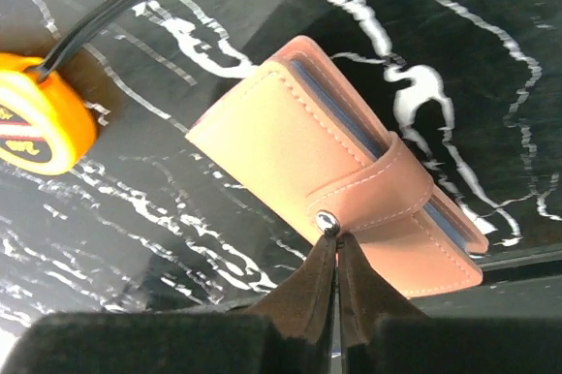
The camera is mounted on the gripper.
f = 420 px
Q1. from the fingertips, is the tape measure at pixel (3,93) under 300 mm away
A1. Yep.

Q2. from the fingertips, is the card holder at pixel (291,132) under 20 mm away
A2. Nope.

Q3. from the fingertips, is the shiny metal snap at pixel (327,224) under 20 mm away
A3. Yep.

